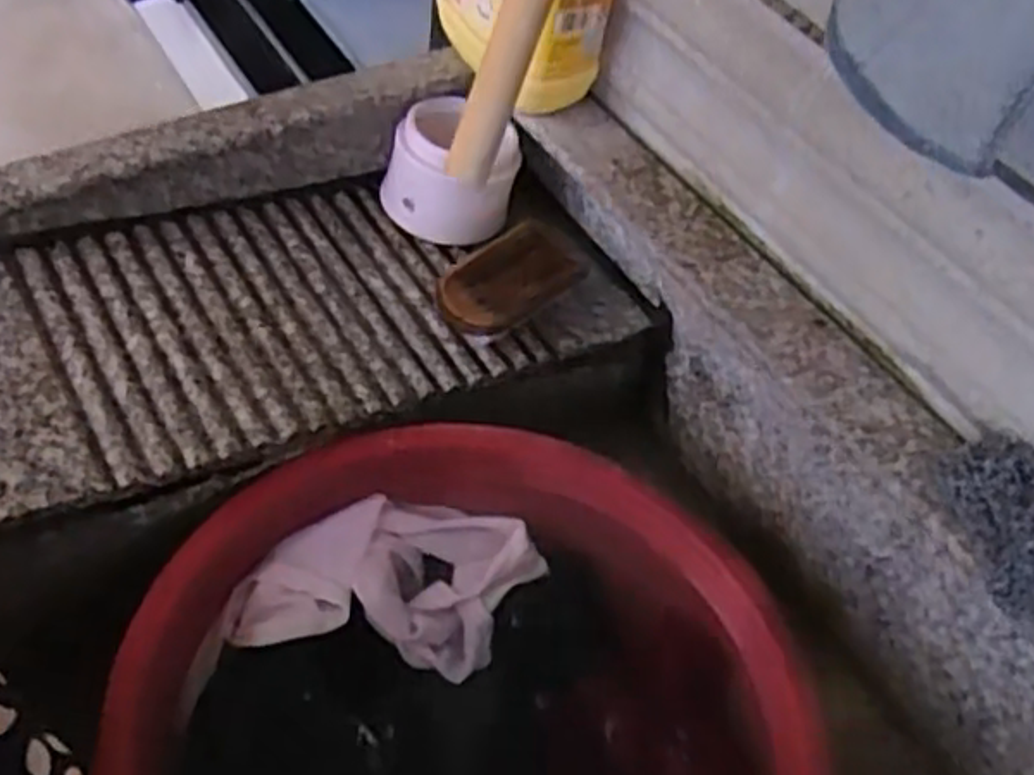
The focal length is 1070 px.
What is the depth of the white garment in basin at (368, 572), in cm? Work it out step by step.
Opposite edges: (218, 637), (546, 566)
Physical size: about 20.6 cm
Size in the image = sqrt((546 - 218)^2 + (637 - 566)^2) = 336 px
Depth = focal length * physical size / size in the image = 1070 * 20.6 / 336 = 65.6 cm
